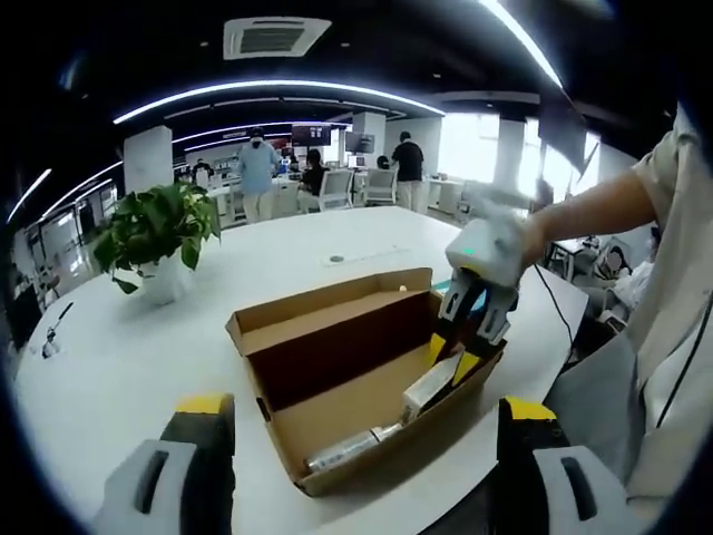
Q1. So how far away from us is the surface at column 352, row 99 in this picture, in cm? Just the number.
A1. 394.8

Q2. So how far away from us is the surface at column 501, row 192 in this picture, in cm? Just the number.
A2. 371.7

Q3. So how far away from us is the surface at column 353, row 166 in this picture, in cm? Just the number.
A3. 343.6

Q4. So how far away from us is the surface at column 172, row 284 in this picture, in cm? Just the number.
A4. 42.5

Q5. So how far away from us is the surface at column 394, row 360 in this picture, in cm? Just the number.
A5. 35.2

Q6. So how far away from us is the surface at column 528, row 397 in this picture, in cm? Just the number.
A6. 28.1

